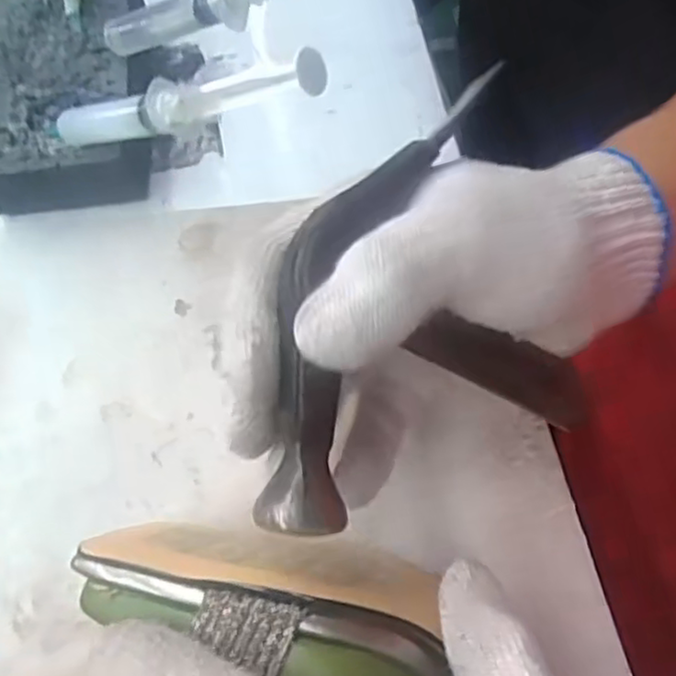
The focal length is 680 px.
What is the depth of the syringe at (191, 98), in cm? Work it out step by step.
Opposite edges: (58, 134), (328, 75)
Real size ≈ 11.6 cm
Size in pixels = √((328 − 58)² + (134 − 75)²) = 276 px
Distance from the camera = focal length × real size ÷ size in pixels = 680 × 11.6 ÷ 276 = 28.6 cm
